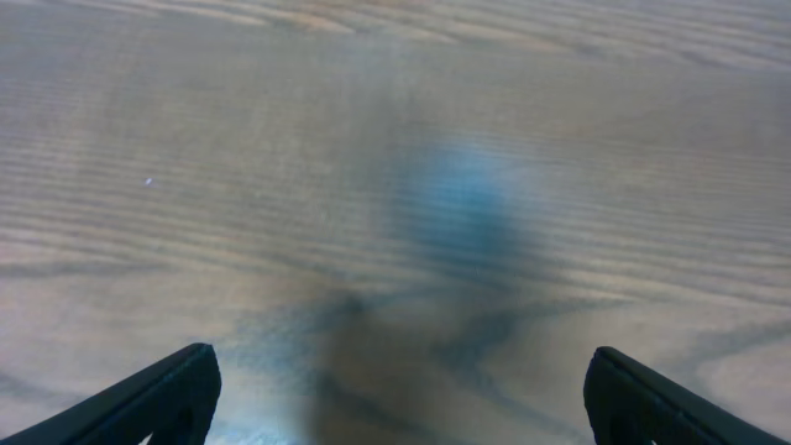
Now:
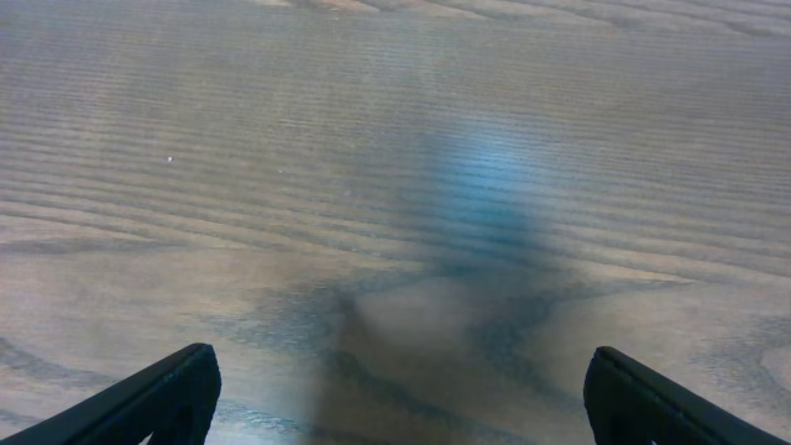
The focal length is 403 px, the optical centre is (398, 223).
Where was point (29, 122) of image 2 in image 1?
[2, 142]
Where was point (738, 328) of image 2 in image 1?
[676, 342]
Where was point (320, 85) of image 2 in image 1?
[297, 108]
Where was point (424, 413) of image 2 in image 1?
[394, 426]
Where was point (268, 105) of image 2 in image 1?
[246, 127]
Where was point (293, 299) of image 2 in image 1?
[271, 320]
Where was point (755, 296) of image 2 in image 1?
[692, 312]
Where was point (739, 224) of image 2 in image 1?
[682, 245]
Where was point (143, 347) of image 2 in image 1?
[127, 369]
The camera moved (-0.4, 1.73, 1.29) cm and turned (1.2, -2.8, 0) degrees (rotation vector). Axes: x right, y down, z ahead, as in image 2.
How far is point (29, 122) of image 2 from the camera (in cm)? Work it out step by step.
Same point in image 1: (2, 142)
Lens distortion: small
Corrected for the turn = (2, 142) rotated by (-1.2, 2.8, 0) degrees = (40, 154)
Shift in y = 154 − 122 = 32 px
Pixels from centre = 154 − 223 = -69 px
Depth = (focal length × move down − pixels from centre × move ahead) ÷ shift = (403 × 1.73 − (-69) × 1.29) ÷ 32 = (697.19 − (-89.01)) ÷ 32 = 786.2 ÷ 32 = 24.6 cm
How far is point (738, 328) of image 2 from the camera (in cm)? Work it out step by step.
Same point in image 1: (676, 342)
Lens distortion: small
Corrected for the turn = (676, 342) rotated by (-1.2, 2.8, 0) degrees = (708, 356)
Shift in x = 708 − 738 = -30 px
Pixels from centre = 708 − 398 = 310 px
Depth = (focal length × move right − pixels from centre × move ahead) ÷ shift = (403 × (-0.4) − 310 × 1.29) ÷ (-30) = (-161.2 − 399.9) ÷ (-30) = -561.1 ÷ (-30) = 18.7 cm
